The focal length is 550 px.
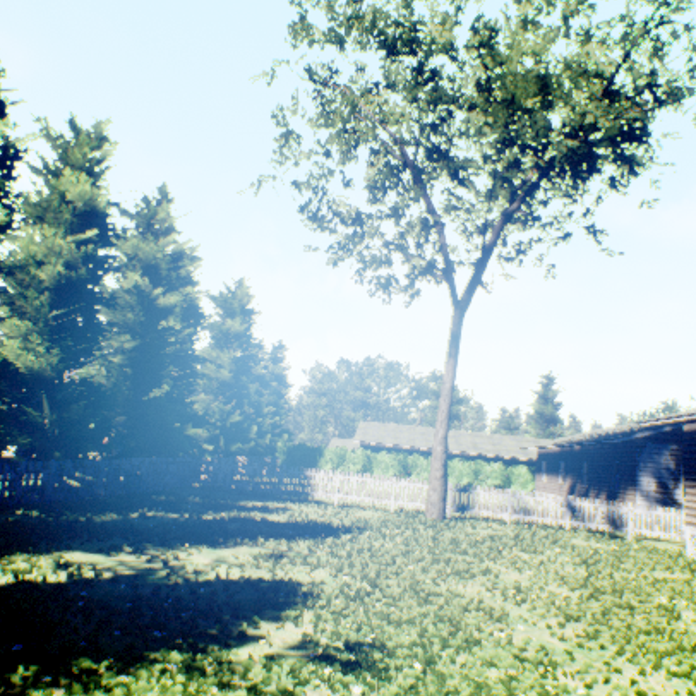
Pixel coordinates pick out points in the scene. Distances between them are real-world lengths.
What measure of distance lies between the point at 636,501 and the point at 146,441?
74.8ft

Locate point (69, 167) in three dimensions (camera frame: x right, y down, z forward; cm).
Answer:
(-931, -604, 1856)

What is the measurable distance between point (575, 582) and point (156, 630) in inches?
332

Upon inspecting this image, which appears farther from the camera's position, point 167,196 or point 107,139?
point 167,196

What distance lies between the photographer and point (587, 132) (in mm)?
21339

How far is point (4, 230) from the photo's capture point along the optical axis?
48.0 ft

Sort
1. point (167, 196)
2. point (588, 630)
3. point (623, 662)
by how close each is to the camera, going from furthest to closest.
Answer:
point (167, 196)
point (588, 630)
point (623, 662)

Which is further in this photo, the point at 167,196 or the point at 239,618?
the point at 167,196

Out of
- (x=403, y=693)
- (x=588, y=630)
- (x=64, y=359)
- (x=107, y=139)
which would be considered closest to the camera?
(x=403, y=693)

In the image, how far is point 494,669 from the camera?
19.7 feet

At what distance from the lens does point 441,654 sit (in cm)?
615

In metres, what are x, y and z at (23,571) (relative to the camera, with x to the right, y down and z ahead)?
(-4.53, 3.13, 7.67)

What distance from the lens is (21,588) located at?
7.03 m

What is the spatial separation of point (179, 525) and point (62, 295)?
9196mm

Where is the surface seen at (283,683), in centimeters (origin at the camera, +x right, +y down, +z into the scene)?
(-60, 314, 511)

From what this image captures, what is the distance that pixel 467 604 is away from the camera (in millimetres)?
8665

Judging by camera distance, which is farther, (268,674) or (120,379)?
(120,379)

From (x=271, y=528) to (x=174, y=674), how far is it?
970cm

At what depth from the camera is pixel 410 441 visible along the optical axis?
52.3m

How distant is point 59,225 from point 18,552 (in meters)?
12.2

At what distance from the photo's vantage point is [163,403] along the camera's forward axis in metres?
21.0

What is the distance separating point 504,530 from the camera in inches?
778

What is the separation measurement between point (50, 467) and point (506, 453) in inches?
1696
